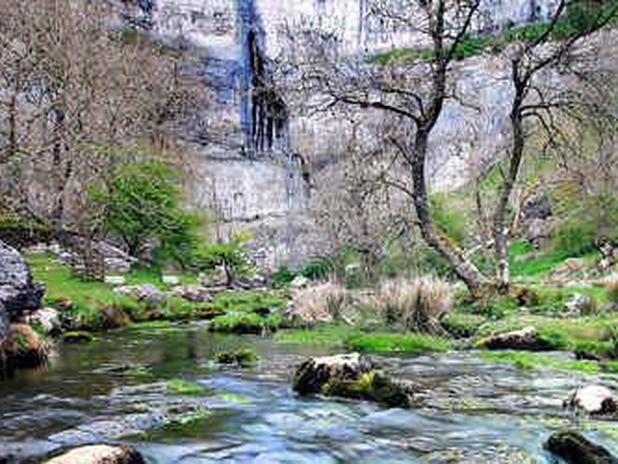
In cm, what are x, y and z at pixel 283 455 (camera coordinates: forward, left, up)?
(489, 16, -170)

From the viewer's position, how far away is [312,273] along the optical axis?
159 ft

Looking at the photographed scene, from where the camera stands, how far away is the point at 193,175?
146 ft

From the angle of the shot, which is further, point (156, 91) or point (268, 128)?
point (268, 128)

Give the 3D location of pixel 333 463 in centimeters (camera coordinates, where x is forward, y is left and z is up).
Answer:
(462, -20, -168)

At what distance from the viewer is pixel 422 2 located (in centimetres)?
1379

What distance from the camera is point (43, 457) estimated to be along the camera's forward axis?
4.62 m

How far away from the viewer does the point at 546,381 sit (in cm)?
700

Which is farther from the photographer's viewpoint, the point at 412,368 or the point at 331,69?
the point at 331,69

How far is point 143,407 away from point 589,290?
1328cm

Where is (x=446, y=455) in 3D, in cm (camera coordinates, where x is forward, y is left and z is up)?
(451, -102, -166)

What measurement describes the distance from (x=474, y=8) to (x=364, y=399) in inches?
409

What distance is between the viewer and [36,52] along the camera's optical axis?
2483 centimetres

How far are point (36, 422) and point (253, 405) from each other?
72.4 inches

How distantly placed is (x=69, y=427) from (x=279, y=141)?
7215cm

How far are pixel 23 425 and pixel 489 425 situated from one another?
3942 mm

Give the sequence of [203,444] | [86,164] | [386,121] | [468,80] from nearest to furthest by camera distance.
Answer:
[203,444] < [386,121] < [86,164] < [468,80]

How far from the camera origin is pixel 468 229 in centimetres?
4186

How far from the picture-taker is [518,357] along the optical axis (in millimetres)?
8499

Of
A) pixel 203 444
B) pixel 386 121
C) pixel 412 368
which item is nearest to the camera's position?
pixel 203 444

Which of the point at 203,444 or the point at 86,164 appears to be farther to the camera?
the point at 86,164

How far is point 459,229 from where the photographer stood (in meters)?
43.3

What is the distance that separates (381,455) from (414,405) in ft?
5.27
